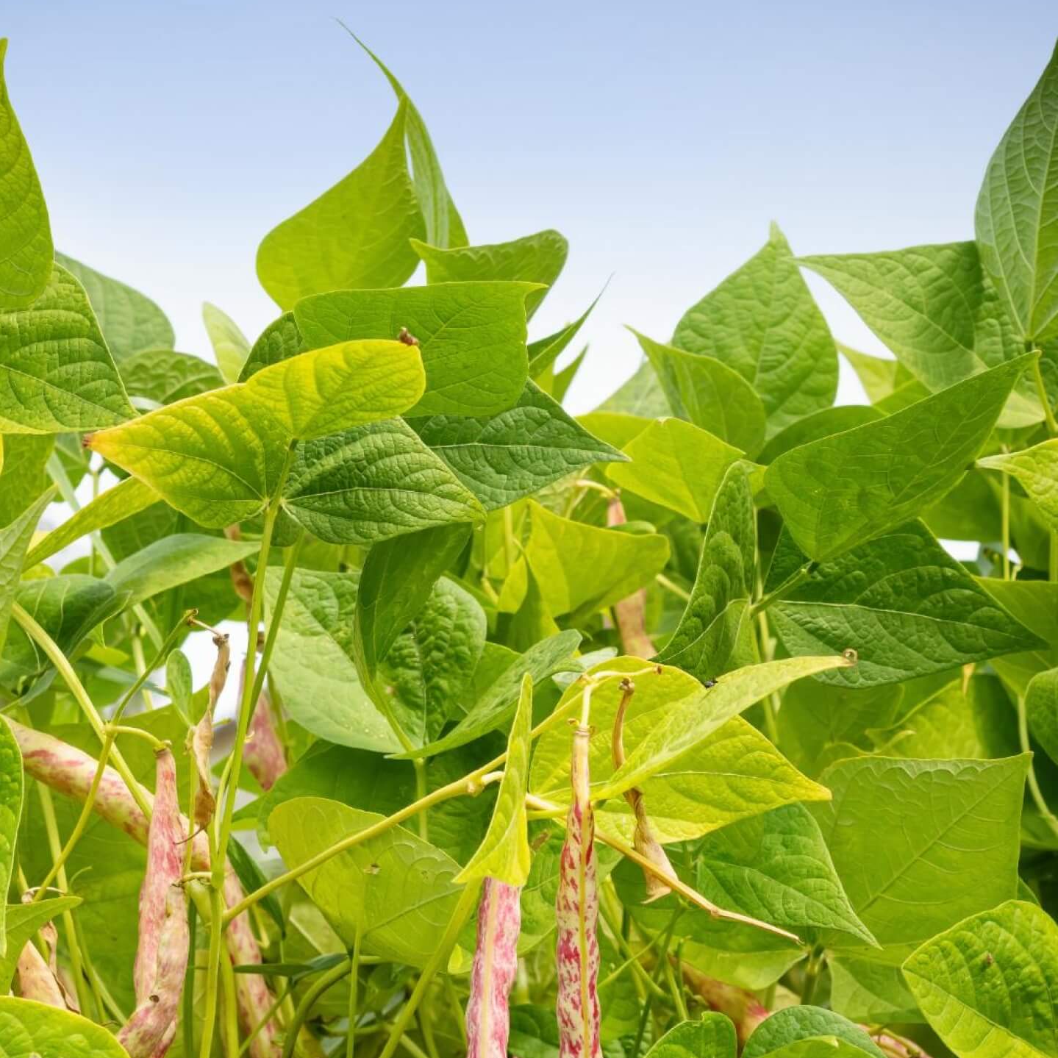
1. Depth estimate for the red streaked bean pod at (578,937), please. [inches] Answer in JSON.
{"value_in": 24.3}
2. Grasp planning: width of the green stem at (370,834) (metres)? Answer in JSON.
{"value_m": 0.003}
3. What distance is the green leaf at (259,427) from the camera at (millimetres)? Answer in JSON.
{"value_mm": 668}
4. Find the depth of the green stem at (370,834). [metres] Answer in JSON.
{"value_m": 0.671}
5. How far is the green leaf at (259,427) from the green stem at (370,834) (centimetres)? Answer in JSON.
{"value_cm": 12.6}
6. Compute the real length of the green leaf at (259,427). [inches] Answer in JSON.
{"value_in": 3.7}
